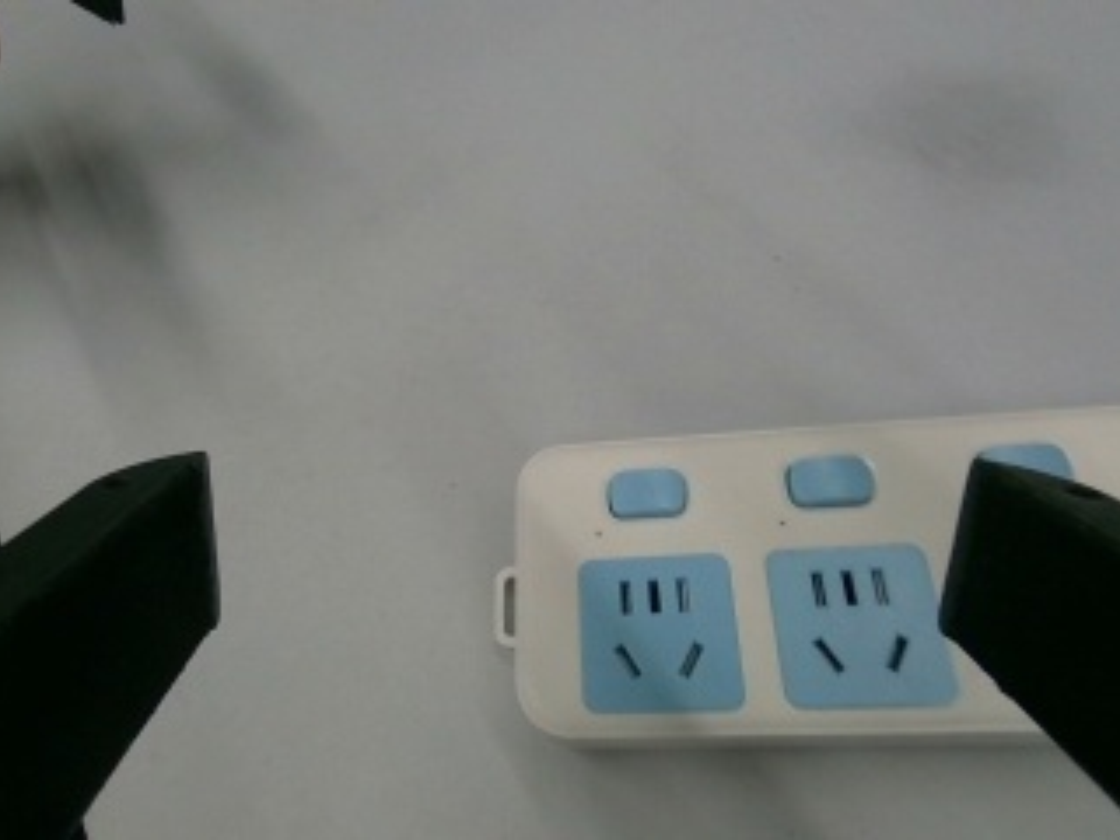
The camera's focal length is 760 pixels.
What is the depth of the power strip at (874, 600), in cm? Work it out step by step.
Real size ≈ 7.0 cm
Endpoints: (862, 428), (884, 738)
Apparent size = sqrt((884 - 862)^2 + (738 - 428)^2) = 311 px
Distance = focal length * real size / apparent size = 760 * 7.0 / 311 = 17.1 cm
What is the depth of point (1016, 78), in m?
0.258
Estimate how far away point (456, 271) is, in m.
0.268
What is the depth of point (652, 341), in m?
0.239
